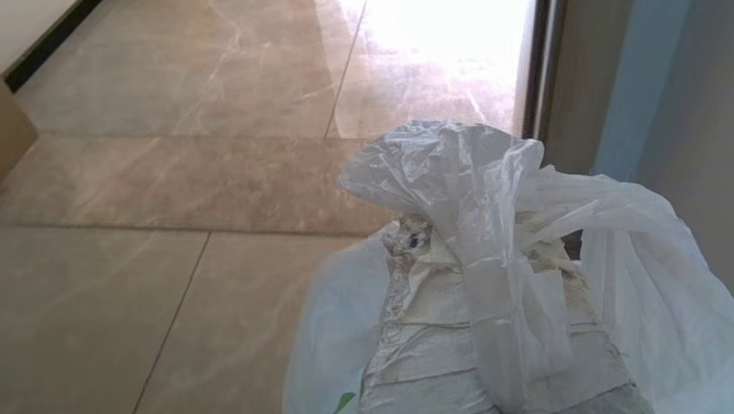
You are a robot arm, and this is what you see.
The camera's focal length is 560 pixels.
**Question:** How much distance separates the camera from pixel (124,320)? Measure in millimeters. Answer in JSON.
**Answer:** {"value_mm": 930}

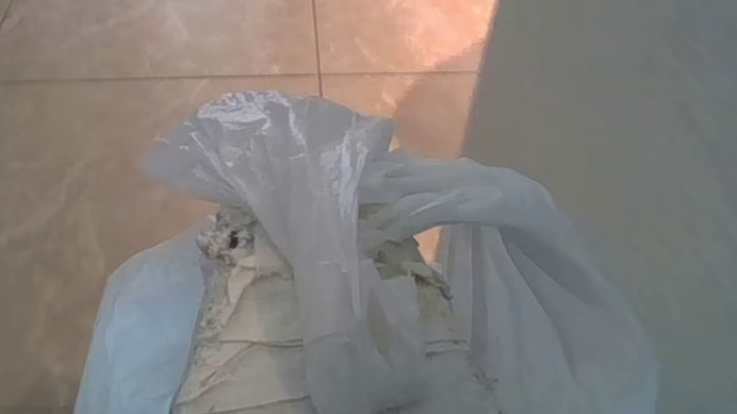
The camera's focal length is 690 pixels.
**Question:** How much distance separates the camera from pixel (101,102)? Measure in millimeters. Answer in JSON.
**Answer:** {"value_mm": 1131}

